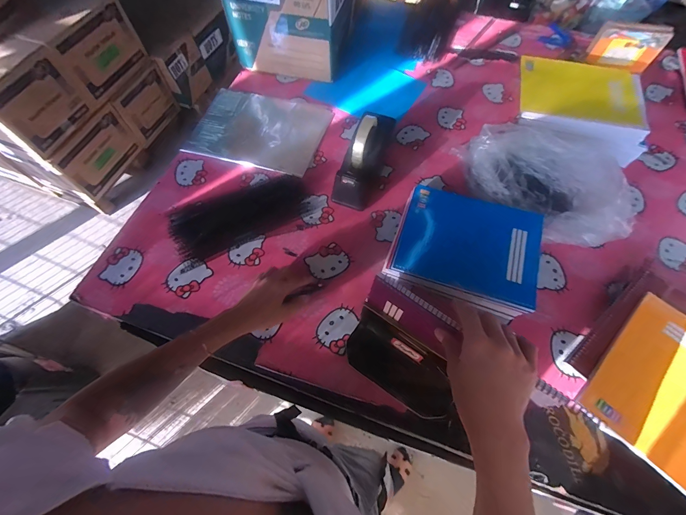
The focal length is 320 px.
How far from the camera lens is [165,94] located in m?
1.881

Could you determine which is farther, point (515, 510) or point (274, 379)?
point (274, 379)

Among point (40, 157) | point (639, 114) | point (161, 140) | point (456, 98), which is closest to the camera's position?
point (639, 114)

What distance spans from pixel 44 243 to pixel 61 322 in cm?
55.6

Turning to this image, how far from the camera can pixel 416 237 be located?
613 mm

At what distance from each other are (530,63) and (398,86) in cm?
32.7

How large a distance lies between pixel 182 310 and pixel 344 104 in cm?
64.8

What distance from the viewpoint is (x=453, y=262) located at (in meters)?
0.592

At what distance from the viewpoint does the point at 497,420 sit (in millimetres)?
312

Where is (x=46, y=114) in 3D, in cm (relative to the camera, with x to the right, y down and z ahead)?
(-123.3, -59.3, 132.6)

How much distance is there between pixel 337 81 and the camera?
885mm

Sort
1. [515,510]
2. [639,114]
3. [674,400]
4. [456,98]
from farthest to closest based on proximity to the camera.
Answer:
[456,98]
[639,114]
[674,400]
[515,510]

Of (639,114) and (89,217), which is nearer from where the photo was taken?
(639,114)

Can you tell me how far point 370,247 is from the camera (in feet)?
2.174

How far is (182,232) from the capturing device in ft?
2.185

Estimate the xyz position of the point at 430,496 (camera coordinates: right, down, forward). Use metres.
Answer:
(0.318, 0.870, 1.161)

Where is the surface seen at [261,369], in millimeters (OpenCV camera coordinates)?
(-141, 193, 550)

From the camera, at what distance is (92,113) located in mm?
1522

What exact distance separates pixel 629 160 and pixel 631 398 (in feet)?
1.748

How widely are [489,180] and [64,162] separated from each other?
5.808 ft

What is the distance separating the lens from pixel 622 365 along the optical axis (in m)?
0.504

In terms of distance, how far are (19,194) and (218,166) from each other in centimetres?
199.5

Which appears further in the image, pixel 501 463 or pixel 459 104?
pixel 459 104
